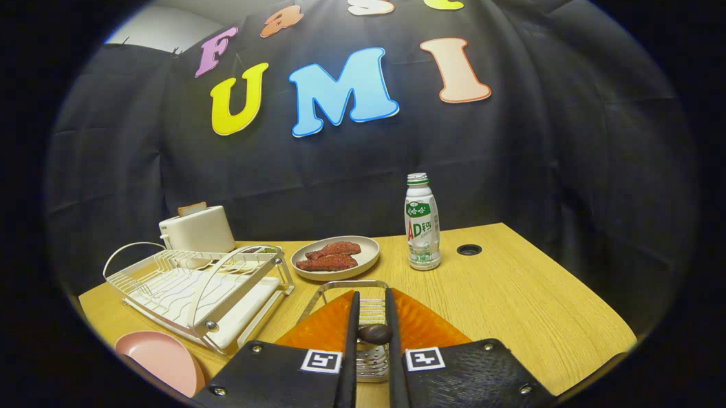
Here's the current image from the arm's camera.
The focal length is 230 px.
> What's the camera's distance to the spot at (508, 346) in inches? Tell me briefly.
About 6 in.
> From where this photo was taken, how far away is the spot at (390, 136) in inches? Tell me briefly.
24 in from the camera.
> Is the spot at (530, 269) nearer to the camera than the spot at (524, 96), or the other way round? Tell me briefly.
The spot at (530, 269) is closer.
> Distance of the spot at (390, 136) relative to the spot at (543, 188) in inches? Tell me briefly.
That's roughly 20 in.
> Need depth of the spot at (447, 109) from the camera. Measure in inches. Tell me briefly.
Somewhere near 22 in.
